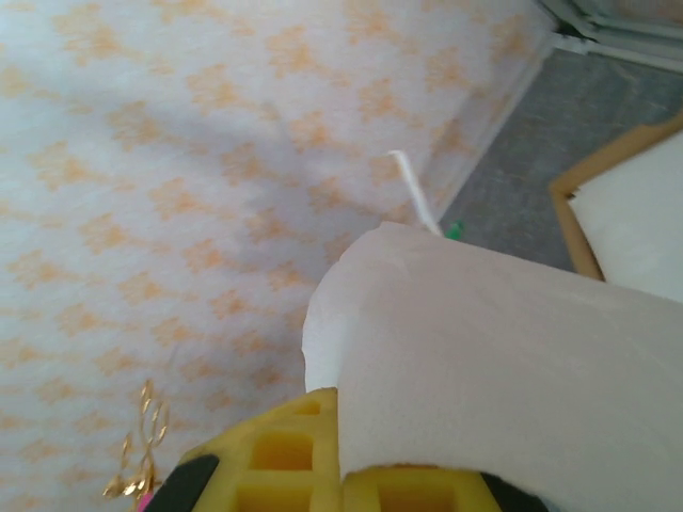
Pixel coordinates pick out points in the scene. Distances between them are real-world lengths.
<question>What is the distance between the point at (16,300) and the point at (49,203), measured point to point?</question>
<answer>They're about 14.8 centimeters apart.</answer>
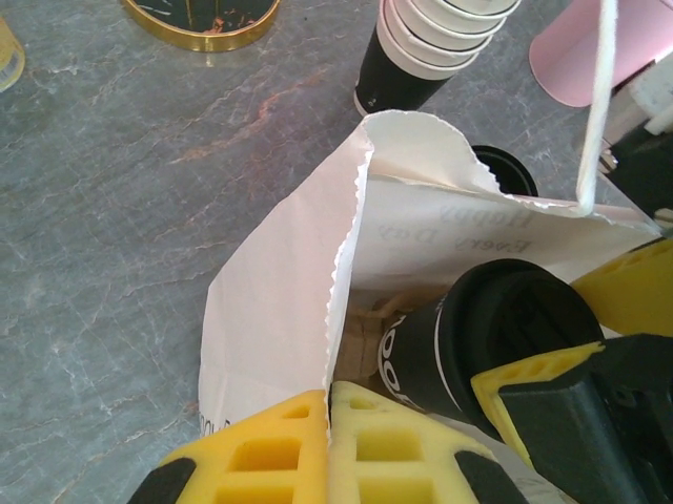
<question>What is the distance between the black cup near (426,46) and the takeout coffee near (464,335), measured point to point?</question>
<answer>They're about 21.4 centimeters apart.</answer>
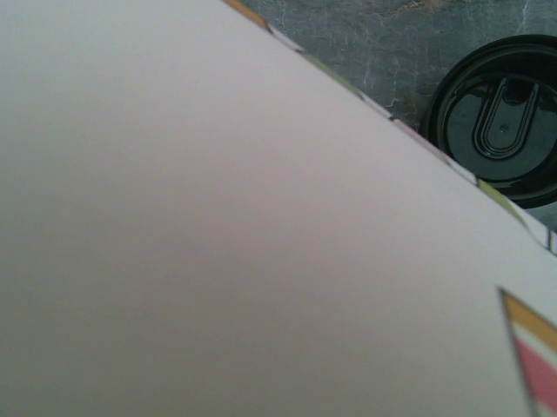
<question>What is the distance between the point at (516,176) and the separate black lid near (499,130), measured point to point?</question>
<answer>They're about 2.9 centimeters apart.</answer>
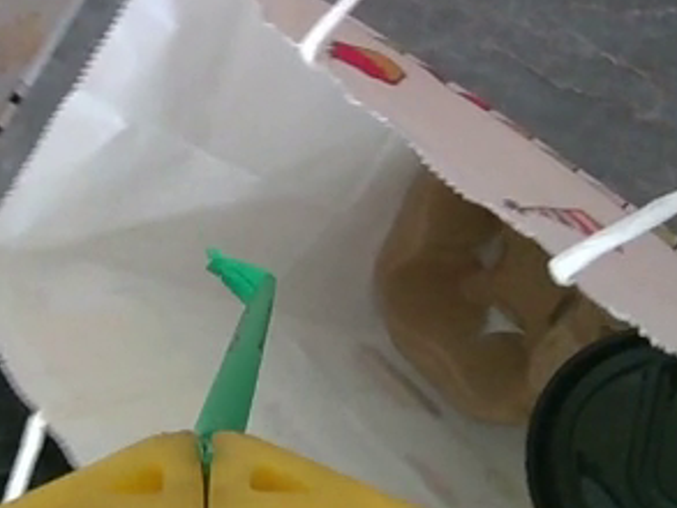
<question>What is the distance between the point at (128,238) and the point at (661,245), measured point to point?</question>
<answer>They're about 16.7 centimeters apart.</answer>
